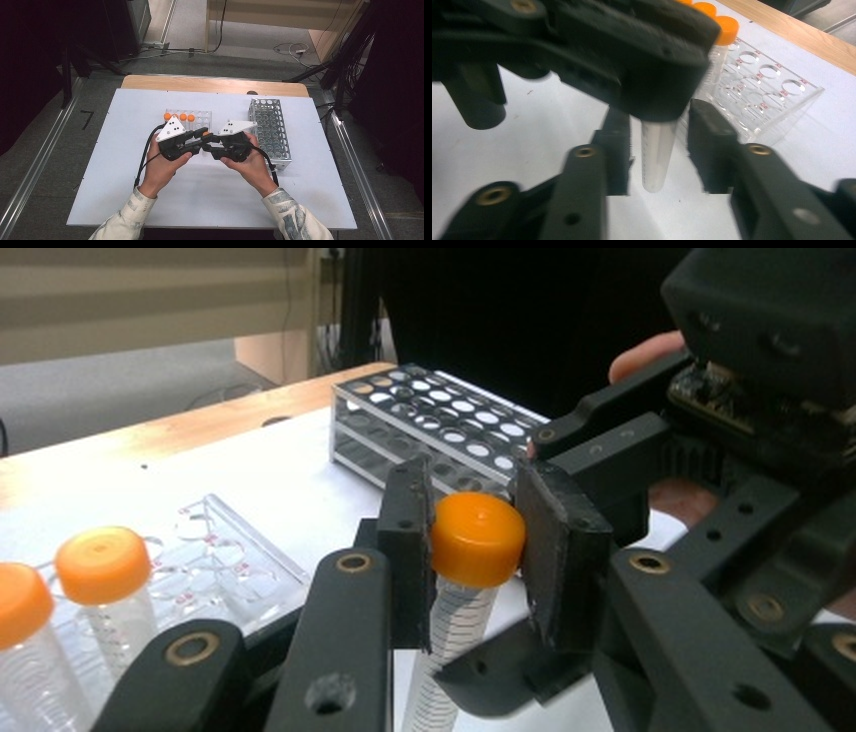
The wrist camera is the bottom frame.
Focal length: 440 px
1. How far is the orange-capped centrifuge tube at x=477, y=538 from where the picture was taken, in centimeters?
approx. 9.6 cm
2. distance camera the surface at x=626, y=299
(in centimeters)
approx. 97.4 cm
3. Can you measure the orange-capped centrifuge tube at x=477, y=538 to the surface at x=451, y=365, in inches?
approx. 53.2 in
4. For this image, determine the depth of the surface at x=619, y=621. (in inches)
approx. 2.9 in
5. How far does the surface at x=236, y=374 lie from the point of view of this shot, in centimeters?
approx. 210.2 cm
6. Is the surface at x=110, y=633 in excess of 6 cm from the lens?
yes
